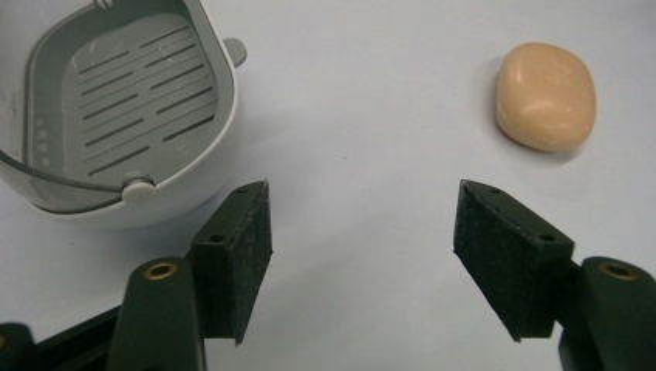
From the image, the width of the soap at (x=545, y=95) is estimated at fifty-nine millimetres.
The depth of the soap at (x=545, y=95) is one hundred ninety-four millimetres.
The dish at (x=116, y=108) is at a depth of one hundred forty-six millimetres.
